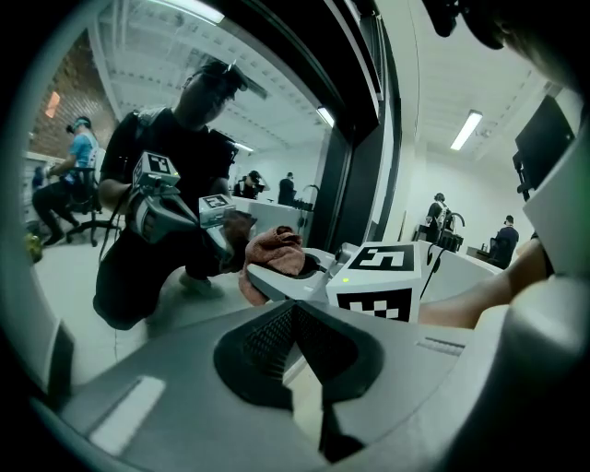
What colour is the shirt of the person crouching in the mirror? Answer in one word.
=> Black
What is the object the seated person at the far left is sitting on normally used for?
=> It is a chair, normally used for sitting on.
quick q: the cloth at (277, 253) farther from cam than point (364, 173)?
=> no
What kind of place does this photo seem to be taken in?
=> It looks like a bright indoor workspace with white walls, ceiling lights and several people working.
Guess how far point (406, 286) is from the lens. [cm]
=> 7.1 centimetres
